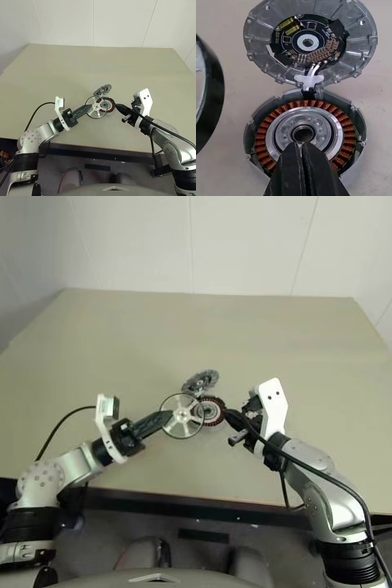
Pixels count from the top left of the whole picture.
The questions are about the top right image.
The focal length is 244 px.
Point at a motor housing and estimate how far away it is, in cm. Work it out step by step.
Location: (305, 133)
Opposite edges: (243, 133), (365, 131)
Span in pixels = √((365 - 243)² + (133 - 131)²) = 122 px
True span ≈ 8.9 cm
Distance from the camera = focal length · true span / span in pixels = 244 · 8.9 / 122 = 17.8 cm
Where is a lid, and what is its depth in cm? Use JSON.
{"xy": [310, 33], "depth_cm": 16.3}
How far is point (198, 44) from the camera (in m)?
0.112
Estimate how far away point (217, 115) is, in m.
0.107
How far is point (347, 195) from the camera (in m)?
0.075
